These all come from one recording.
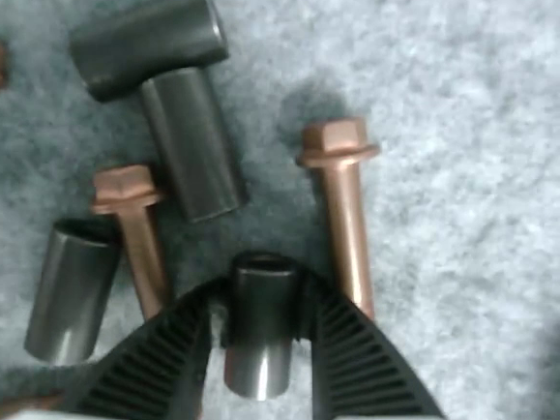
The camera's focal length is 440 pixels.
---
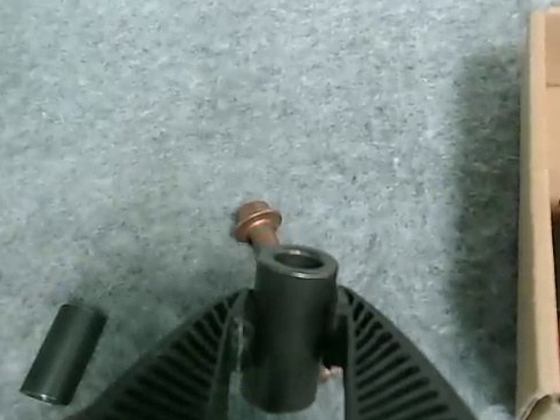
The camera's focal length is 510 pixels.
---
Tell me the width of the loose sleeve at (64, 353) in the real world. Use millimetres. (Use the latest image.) 18 mm.
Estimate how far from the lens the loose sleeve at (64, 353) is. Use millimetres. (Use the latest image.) 187 mm.
